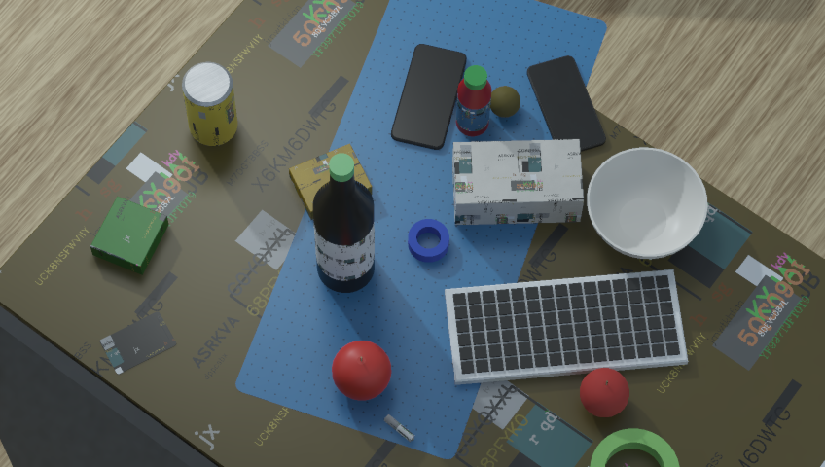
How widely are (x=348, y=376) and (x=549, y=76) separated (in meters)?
0.534

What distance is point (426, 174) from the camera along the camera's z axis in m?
3.073

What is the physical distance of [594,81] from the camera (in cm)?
400.2

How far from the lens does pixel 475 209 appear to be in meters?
3.000

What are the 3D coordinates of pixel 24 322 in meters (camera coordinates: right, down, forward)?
(-0.503, 0.116, 2.982)

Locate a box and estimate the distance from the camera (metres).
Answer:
(517, 182), 2.996 metres

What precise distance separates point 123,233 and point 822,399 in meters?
0.930

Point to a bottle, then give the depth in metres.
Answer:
(474, 102), 3.012 metres

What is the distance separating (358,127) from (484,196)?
0.223m

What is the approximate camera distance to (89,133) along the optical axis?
3.950 m

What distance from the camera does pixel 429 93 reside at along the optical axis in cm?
311.5

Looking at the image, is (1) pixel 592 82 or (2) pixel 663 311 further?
(1) pixel 592 82

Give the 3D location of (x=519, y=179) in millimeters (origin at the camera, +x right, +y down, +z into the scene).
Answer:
(139, -70, 2998)

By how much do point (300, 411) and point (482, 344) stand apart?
0.249 meters

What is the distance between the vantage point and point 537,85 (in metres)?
3.122

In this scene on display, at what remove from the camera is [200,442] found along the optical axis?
291.2 centimetres

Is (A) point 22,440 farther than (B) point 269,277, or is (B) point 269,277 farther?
(A) point 22,440

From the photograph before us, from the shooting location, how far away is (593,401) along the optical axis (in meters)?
2.889
